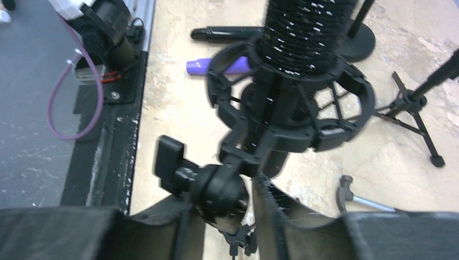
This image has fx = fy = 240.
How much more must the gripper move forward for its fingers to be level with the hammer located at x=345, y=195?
9.6 cm.
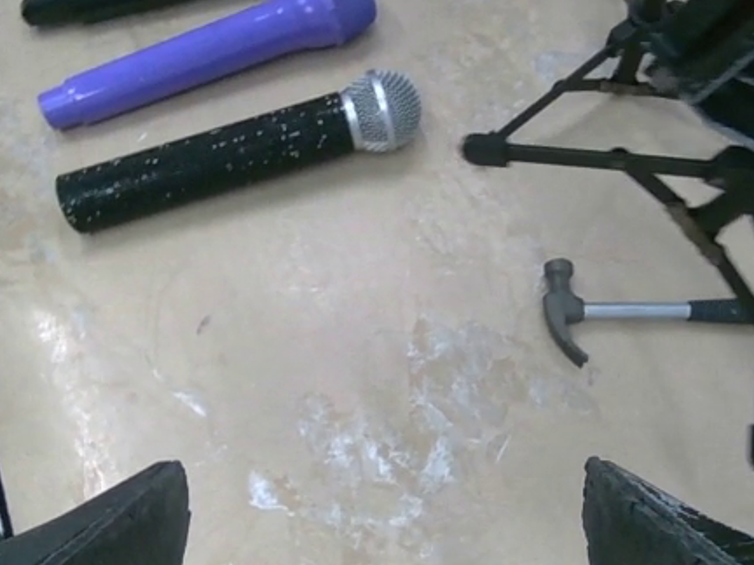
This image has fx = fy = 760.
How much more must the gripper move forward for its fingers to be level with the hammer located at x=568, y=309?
24.1 cm.
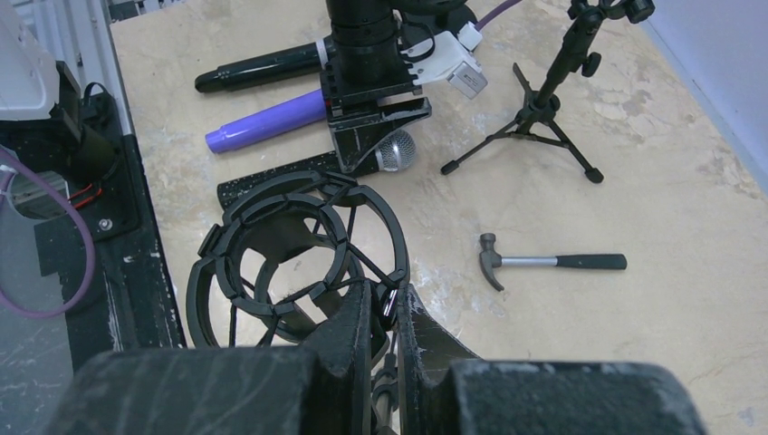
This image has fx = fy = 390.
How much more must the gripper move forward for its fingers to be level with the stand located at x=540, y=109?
30.2 cm.
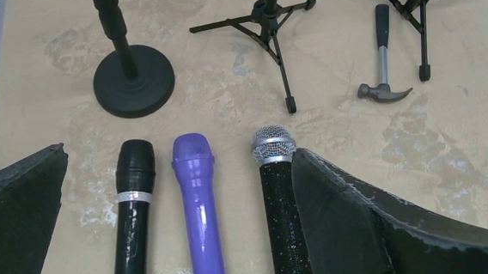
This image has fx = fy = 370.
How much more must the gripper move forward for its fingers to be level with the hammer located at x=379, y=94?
23.0 cm.
